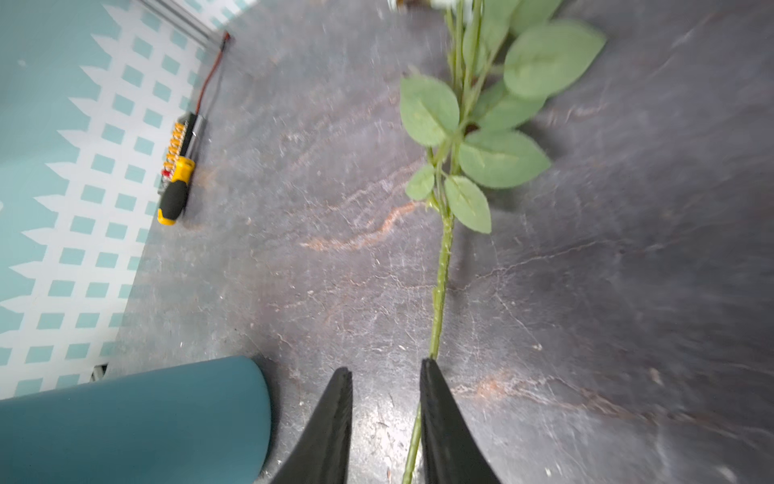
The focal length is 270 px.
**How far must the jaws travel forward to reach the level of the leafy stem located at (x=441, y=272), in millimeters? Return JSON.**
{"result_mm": 63}

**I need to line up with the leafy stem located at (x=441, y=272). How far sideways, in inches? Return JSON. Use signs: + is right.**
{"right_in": 1.3}

